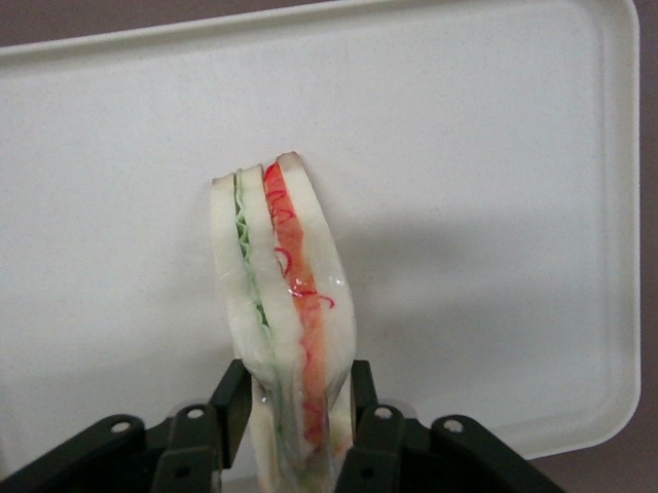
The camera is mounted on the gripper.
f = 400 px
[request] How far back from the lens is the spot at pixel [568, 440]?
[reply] About 25.2 cm.
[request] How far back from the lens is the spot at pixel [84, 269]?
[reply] About 20.8 cm.
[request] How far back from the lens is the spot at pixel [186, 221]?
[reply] About 20.8 cm.
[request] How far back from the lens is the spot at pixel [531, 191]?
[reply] About 22.0 cm.
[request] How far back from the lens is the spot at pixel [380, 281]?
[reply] About 22.3 cm.
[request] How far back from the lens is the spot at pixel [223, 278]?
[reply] About 15.9 cm.
